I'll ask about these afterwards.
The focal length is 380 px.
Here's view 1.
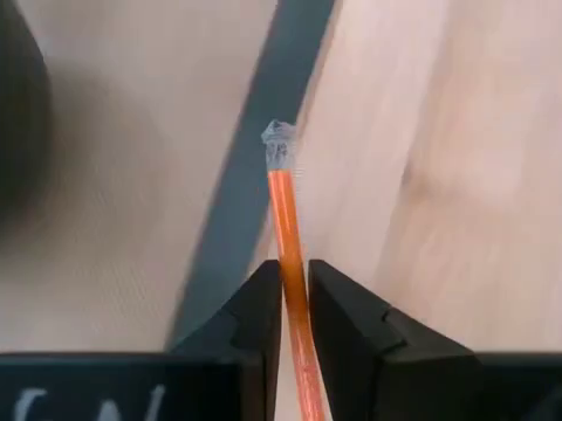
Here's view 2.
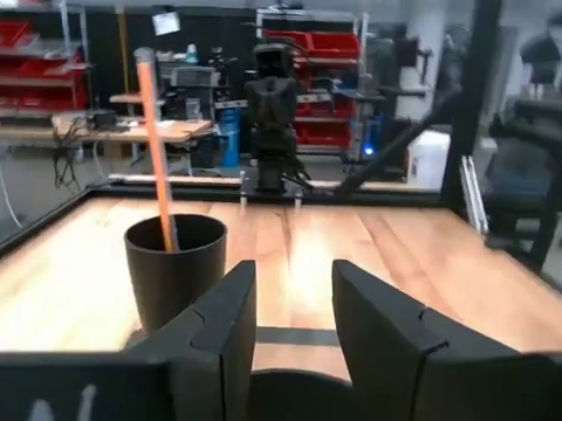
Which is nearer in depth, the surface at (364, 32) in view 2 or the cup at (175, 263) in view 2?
The cup at (175, 263) in view 2.
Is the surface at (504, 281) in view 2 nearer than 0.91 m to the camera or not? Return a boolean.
True
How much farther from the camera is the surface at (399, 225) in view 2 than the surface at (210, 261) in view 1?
0.520 m.
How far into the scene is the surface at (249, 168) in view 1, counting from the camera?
About 0.170 m.
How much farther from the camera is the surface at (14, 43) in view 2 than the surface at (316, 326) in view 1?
4.113 m.
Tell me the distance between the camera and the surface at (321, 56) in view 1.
About 0.176 m.
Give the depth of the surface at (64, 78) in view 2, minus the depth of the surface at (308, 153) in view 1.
4.148 m.
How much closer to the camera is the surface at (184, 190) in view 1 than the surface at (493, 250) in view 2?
0.433 m.
